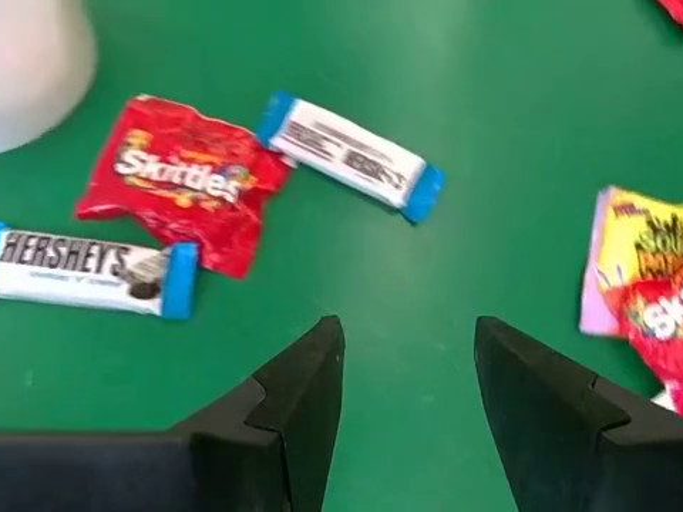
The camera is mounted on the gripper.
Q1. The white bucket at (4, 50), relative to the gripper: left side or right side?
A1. Should be left.

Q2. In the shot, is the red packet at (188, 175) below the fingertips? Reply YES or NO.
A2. NO.

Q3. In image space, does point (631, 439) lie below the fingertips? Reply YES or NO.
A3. YES.

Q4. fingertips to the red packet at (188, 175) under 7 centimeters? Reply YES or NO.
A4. NO.

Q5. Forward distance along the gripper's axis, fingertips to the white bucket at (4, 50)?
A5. The white bucket at (4, 50) is 0.088 meters ahead.

